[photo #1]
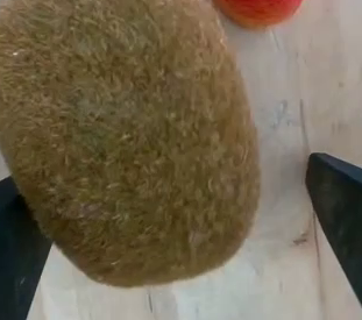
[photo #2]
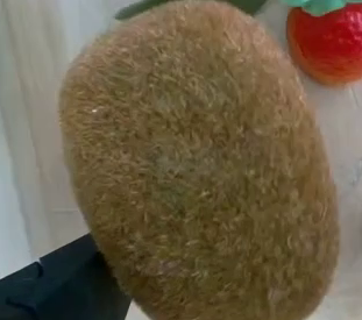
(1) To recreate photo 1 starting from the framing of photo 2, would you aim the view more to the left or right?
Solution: Right.
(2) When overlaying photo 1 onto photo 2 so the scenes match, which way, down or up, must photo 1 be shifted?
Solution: Down.
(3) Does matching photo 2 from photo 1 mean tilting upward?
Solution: Yes.
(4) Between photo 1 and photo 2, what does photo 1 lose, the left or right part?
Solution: Left.
